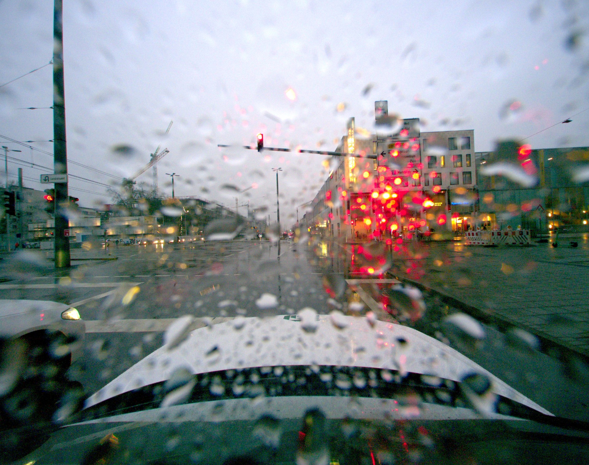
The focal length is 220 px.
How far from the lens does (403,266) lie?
29.3 feet

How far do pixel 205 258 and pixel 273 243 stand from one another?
89.8 feet

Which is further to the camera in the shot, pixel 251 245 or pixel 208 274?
pixel 251 245

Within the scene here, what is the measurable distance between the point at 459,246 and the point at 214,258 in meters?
17.2

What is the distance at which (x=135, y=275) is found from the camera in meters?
7.81

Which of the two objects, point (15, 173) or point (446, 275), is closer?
point (446, 275)

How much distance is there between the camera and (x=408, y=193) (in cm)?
4786

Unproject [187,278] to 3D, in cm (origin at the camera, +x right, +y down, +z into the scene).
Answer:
(-369, 154, 731)

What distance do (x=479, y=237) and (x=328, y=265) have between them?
4137 cm

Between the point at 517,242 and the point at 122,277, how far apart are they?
2188 centimetres

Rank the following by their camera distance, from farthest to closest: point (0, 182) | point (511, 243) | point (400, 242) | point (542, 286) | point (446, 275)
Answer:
point (400, 242) > point (511, 243) > point (0, 182) > point (446, 275) > point (542, 286)

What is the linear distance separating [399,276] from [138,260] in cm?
1325

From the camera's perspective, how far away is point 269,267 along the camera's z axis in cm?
955

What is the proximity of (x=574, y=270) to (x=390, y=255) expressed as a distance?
21.5ft

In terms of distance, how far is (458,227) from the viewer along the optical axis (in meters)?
47.5

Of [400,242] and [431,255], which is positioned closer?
[431,255]

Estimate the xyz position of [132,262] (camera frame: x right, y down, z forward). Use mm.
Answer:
(-8985, 1661, 11912)

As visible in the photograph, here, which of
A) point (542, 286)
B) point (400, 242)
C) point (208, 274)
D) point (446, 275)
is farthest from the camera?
point (400, 242)

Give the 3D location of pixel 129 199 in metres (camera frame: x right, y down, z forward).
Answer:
(-56.48, -10.56, 73.79)

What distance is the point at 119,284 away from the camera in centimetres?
668

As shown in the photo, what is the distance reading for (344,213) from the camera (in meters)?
48.5

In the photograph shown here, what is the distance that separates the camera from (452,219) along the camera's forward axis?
44286 millimetres

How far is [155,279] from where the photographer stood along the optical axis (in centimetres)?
738
